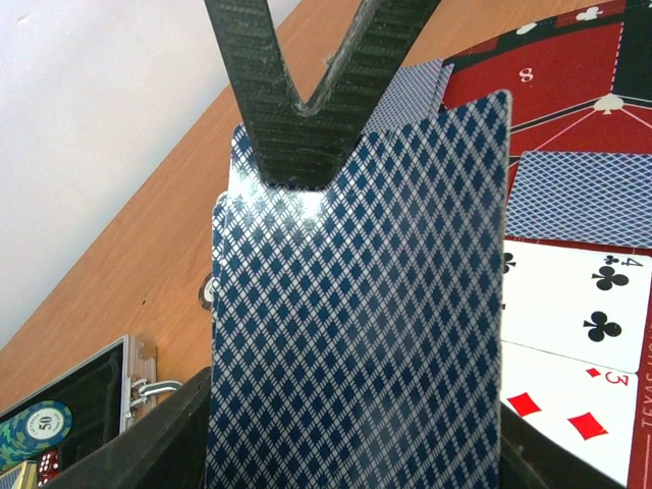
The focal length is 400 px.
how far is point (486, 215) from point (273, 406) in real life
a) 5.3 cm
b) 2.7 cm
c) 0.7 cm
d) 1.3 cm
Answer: a
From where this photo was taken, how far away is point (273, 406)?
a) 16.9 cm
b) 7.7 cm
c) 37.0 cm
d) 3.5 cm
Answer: b
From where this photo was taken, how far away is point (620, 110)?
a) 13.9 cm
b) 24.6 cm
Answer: b
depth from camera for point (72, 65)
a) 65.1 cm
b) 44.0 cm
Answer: b
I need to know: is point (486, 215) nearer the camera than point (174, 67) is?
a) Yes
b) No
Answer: a
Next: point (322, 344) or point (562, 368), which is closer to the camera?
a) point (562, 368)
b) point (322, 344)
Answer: b
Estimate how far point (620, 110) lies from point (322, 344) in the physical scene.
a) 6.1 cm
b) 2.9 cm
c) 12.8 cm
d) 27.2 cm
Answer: d
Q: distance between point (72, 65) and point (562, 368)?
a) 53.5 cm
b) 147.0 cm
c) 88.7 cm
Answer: a
